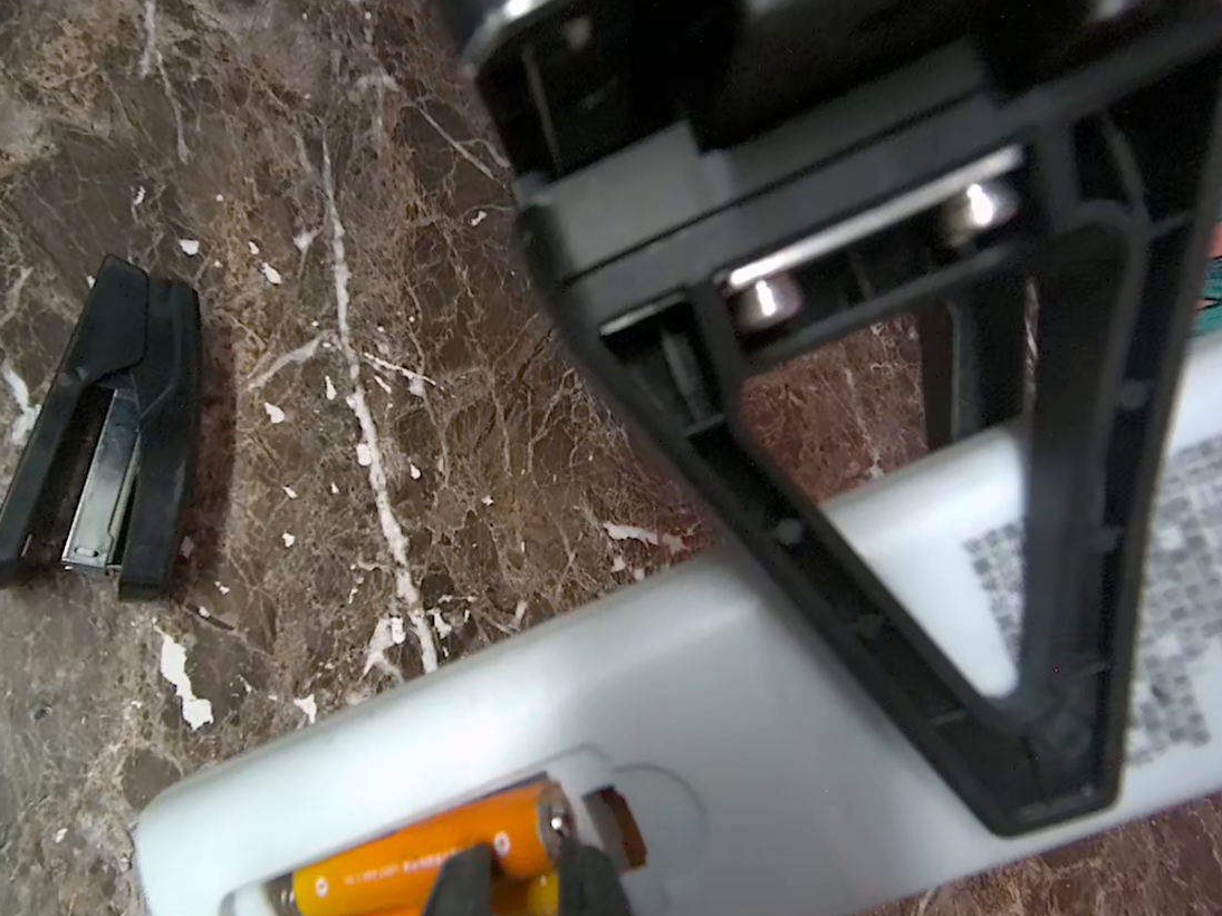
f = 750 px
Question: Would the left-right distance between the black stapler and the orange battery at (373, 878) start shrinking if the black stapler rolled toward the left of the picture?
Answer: No.

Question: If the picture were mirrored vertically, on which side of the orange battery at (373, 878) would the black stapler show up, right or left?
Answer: Left.

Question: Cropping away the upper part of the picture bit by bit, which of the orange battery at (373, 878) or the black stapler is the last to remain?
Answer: The orange battery.

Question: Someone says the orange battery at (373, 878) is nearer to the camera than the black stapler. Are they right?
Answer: Yes.

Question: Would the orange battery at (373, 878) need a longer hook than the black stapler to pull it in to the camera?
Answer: No.

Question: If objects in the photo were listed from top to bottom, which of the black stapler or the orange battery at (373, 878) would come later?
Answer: The orange battery.

